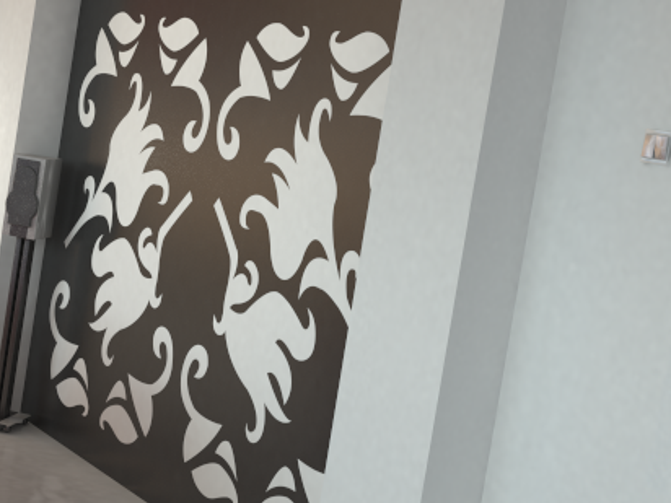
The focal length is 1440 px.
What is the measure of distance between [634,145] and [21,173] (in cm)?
292

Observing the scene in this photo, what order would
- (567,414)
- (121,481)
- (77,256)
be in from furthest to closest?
(77,256), (121,481), (567,414)

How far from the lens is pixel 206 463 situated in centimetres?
483

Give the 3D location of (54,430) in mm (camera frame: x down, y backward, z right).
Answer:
(722, -5768, -1131)

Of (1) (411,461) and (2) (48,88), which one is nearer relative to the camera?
(1) (411,461)

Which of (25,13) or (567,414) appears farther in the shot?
(25,13)

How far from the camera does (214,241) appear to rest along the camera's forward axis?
16.1 feet

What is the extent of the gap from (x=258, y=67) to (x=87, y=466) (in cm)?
173

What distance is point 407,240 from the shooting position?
3757mm

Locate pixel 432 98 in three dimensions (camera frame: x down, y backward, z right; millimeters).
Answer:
(-392, -3719, 245)

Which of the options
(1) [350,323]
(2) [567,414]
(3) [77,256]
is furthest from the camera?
(3) [77,256]

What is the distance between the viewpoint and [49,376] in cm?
584

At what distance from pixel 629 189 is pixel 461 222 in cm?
41

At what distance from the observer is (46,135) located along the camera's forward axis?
5.90 m

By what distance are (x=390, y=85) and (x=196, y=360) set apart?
148 cm

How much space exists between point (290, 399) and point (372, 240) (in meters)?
0.80

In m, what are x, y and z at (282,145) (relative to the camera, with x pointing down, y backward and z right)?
(-0.34, -4.61, -0.17)

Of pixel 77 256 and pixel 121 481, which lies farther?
pixel 77 256

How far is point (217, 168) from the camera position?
4916 millimetres

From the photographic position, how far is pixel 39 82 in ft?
19.2

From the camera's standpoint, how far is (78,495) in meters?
5.06

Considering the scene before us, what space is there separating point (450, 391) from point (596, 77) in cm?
85

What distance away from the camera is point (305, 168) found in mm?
4500
